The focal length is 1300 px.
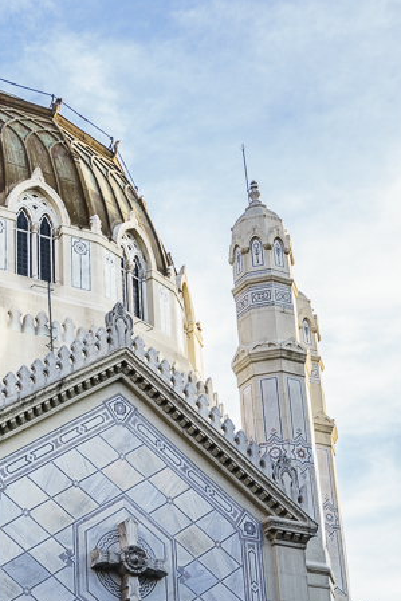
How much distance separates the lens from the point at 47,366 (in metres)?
24.5

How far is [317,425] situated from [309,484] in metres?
6.05

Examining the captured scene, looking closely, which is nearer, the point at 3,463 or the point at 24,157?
the point at 3,463

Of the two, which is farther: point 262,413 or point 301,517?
point 262,413

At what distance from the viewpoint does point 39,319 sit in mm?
31030

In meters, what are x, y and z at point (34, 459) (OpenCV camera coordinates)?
(-3.03, 2.90, 23.55)

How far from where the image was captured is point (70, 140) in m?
36.8

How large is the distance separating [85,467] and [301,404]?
375 inches

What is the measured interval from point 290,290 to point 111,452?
10808 mm

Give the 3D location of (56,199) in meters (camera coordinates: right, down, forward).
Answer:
(-3.72, -2.62, 33.91)

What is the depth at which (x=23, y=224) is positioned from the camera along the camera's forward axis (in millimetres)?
33261

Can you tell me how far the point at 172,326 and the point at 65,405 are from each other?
11.9 meters

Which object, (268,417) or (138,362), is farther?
(268,417)

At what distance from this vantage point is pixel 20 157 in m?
34.6

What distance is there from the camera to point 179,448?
2566 cm

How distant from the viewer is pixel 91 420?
24.8 m

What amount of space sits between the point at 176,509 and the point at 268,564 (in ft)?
7.37

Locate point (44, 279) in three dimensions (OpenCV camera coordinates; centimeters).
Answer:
(-390, -53, 3266)

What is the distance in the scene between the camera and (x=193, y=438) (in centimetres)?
2570

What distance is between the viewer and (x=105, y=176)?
36735 millimetres

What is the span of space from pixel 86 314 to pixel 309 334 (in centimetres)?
835
